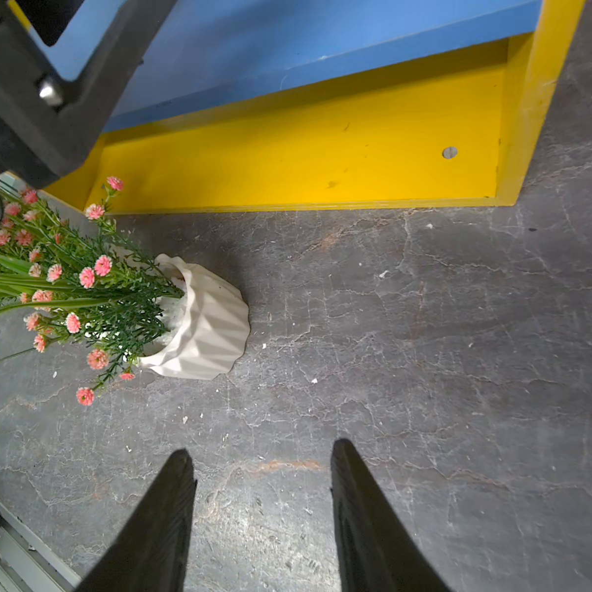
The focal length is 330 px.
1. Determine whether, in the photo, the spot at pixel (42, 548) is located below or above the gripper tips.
Below.
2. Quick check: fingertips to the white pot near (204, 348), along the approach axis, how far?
Around 0.149 metres.
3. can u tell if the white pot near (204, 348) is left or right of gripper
Left.
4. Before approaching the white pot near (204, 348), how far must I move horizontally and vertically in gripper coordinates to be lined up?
Left 0.040 metres and down 0.068 metres.
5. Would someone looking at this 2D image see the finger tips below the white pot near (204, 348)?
Yes.
